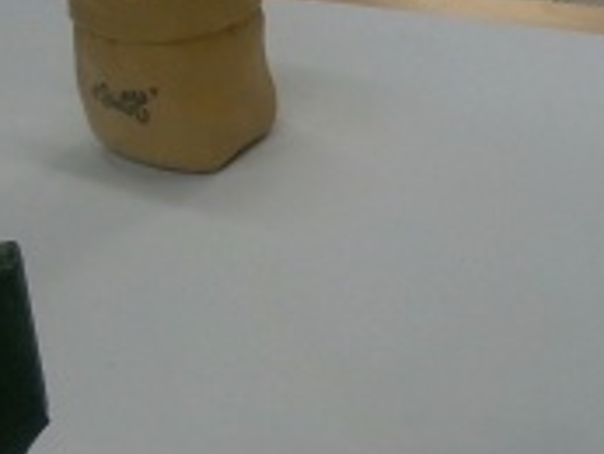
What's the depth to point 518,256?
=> It's 10.0 in away.
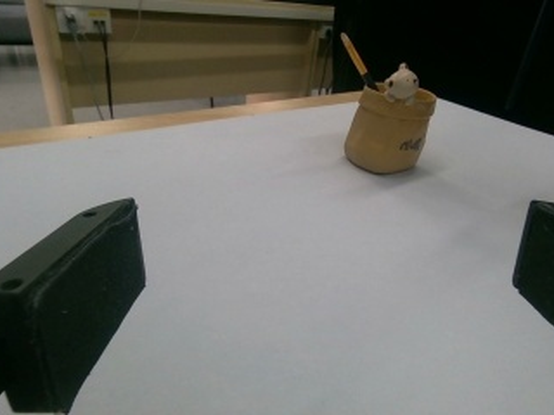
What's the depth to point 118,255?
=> It's 3.2 in away.
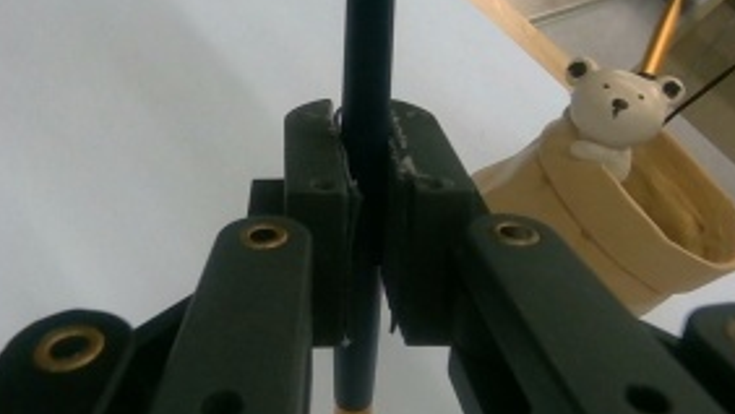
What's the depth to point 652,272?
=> It's 7.7 in away.
